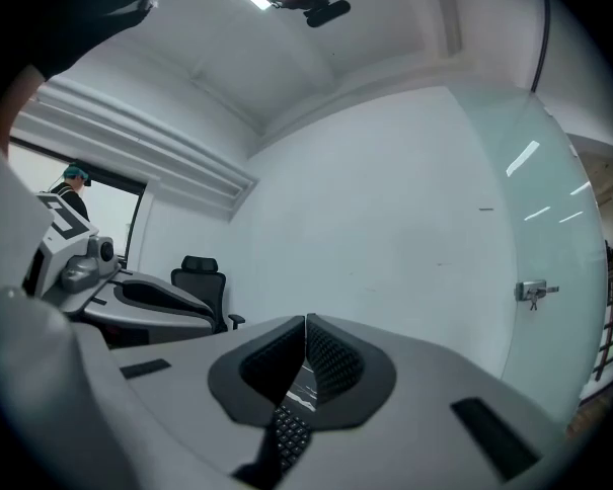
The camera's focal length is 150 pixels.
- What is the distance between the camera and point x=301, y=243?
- 1.132 meters
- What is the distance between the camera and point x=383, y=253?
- 0.790 meters
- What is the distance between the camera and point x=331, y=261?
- 0.966 meters
